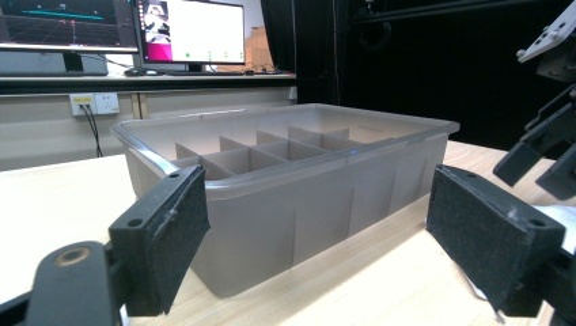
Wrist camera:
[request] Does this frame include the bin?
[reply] Yes.
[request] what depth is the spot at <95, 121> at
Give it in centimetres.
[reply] Roughly 123 cm from the viewpoint.
